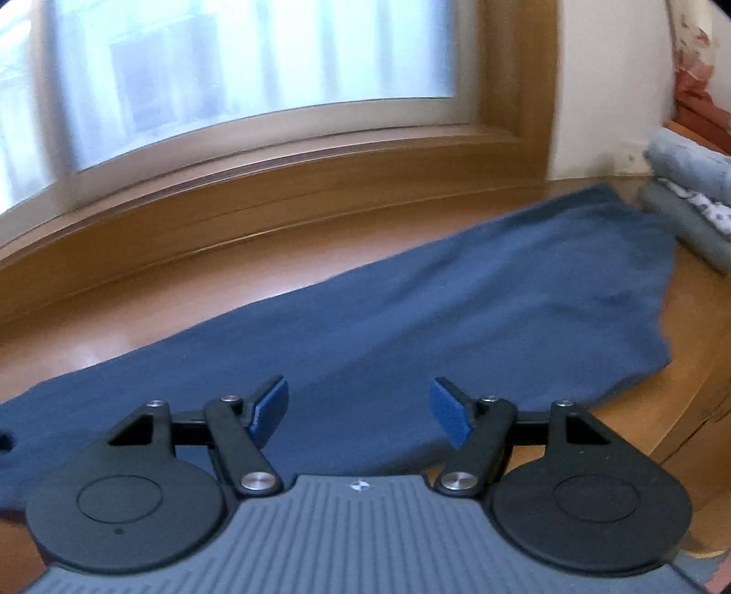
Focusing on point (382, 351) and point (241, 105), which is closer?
point (382, 351)

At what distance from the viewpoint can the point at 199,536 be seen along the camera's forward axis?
0.040 meters

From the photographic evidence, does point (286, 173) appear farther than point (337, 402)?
Yes

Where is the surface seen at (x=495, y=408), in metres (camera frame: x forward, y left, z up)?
(0.087, -0.039, -0.032)

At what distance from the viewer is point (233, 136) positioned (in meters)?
0.453

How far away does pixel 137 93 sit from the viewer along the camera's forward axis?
1.222 feet

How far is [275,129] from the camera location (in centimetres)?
46.9

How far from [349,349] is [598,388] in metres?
0.199

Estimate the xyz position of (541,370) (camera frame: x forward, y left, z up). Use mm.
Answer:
(213, -133, -52)

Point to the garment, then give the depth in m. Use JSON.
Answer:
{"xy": [411, 320], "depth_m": 0.272}

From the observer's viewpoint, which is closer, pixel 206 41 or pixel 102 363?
pixel 102 363

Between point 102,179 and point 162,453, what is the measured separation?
555 mm

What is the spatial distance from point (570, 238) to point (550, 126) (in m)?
0.320

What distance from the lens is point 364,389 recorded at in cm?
22.5

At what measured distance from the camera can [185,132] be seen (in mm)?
436

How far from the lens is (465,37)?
465 millimetres

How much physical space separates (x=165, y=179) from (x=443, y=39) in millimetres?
548

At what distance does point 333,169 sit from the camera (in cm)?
44.2
